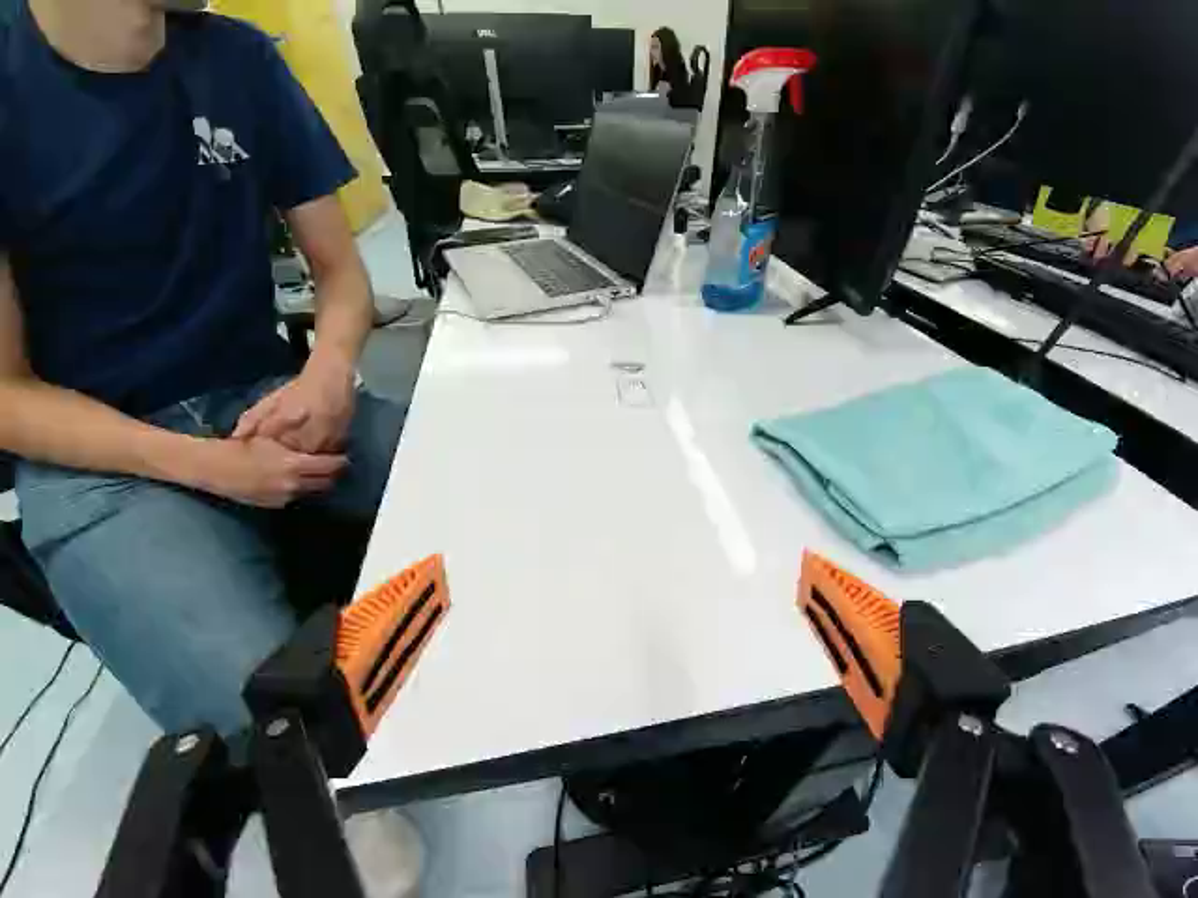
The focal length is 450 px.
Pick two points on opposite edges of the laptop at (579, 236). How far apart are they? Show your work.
True span ≈ 35.1 cm
Edge pixels: (493, 319), (693, 128)
Span in pixels = √((693 - 493)² + (319 - 128)²) = 277 px
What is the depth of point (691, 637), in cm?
24.2
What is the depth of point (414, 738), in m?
0.208
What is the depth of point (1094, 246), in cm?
70.0
